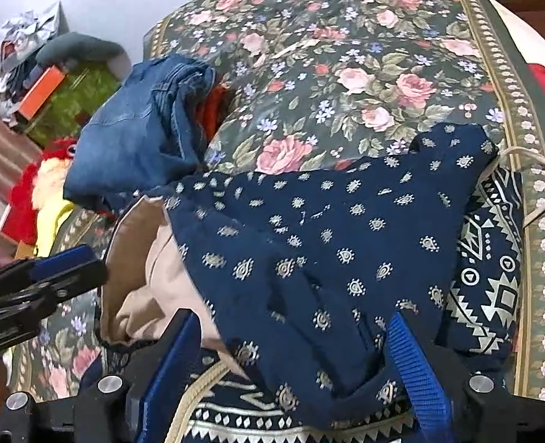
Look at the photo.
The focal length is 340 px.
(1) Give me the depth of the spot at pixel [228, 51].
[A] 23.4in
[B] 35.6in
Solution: [A]
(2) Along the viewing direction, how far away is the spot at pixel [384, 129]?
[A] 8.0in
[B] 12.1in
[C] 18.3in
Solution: [B]
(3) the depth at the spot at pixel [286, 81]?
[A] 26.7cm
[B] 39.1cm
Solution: [B]
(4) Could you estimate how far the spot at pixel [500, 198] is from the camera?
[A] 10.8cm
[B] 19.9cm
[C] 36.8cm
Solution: [B]
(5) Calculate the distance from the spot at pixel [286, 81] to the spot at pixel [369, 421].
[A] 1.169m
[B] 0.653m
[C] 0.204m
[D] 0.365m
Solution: [D]
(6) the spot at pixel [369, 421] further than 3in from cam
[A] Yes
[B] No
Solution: [A]
